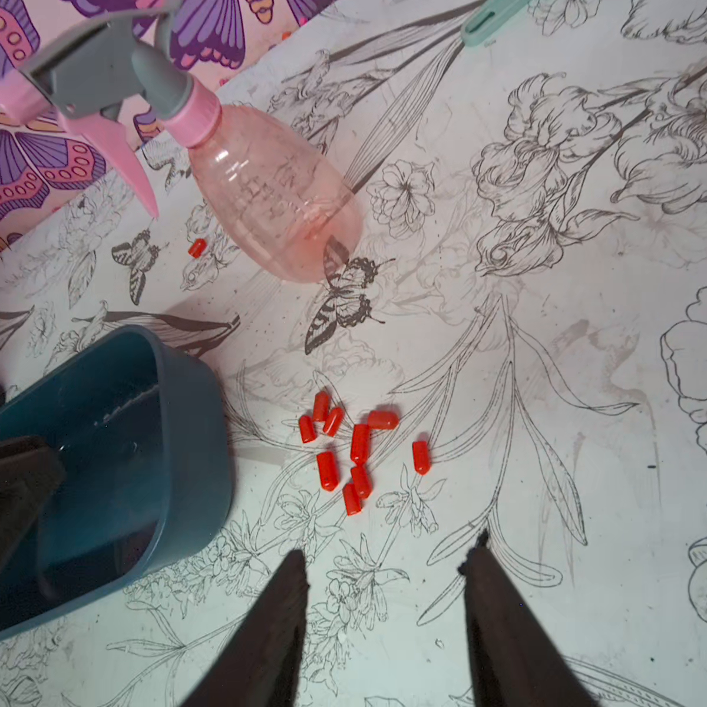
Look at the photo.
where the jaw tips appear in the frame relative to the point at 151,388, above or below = below
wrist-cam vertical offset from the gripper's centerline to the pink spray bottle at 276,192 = 5.8 centimetres up
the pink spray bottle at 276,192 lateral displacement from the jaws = 6.8 centimetres to the left
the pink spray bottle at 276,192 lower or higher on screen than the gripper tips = higher
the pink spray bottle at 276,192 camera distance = 23.9 centimetres
